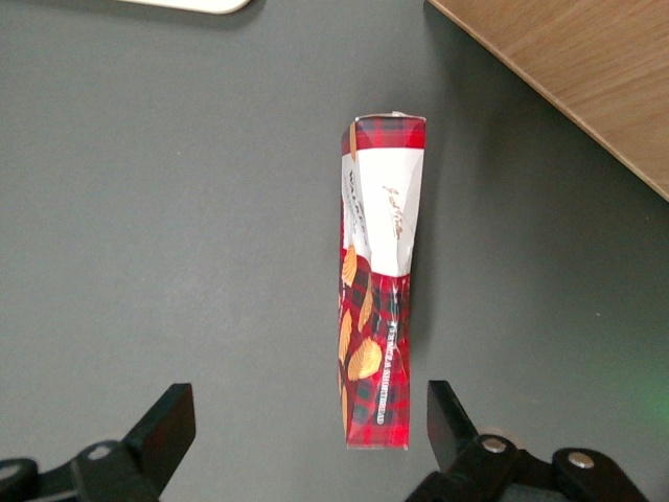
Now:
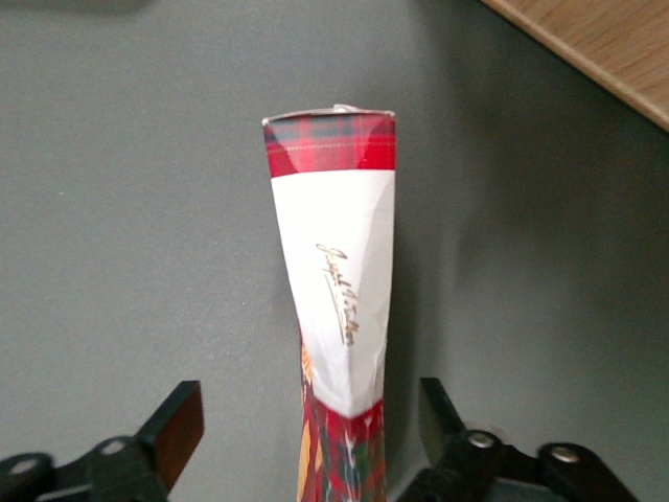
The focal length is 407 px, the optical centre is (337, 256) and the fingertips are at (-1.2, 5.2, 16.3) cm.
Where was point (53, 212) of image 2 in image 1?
[172, 166]
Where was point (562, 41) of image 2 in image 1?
[523, 70]
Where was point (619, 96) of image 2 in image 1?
[556, 107]
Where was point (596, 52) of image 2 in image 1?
[543, 80]
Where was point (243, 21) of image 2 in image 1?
[312, 41]
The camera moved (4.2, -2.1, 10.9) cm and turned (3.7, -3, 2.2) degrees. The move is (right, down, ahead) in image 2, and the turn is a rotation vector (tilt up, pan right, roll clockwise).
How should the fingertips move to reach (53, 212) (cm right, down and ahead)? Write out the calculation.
In image 1: (172, 166)
Lens distortion: small
With the camera's turn undone = (172, 166) rotated by (-3.7, 3, -2.2) degrees = (195, 200)
Disparity in x = 195 - 53 = 142 px
Pixels from centre = 195 - 337 = -142 px
Depth = (focal length * move right - pixels from centre * move ahead) / disparity = (407 * 4.2 - (-142) * 10.9) / 142 = (1709.4 - (-1547.8)) / 142 = 3257.2 / 142 = 22.9 cm
Right of the camera ~ -16.1 cm
Down from the camera ~ -2.5 cm
Offset = (right, down, depth) - fingertips = (-16.1, -2.5, 22.9) - (-1.2, 5.2, 16.3) = (-14.9, -7.7, 6.6) cm
Between the fingers? no
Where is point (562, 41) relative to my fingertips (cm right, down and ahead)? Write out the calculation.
In image 1: (523, 70)
Lens distortion: small
With the camera's turn undone = (523, 70) rotated by (-3.7, 3, -2.2) degrees = (537, 89)
Disparity in y = 89 - 41 = 48 px
Pixels from centre = 89 - 256 = -167 px
Depth = (focal length * move down - pixels from centre * move ahead) / disparity = (407 * (-2.1) - (-167) * 10.9) / 48 = (-854.7 - (-1820.3)) / 48 = 965.6 / 48 = 20.1 cm
Right of the camera ~ 11.3 cm
Down from the camera ~ -10.7 cm
Offset = (right, down, depth) - fingertips = (11.3, -10.7, 20.1) - (-1.2, 5.2, 16.3) = (12.5, -15.9, 3.8) cm
Between the fingers? no
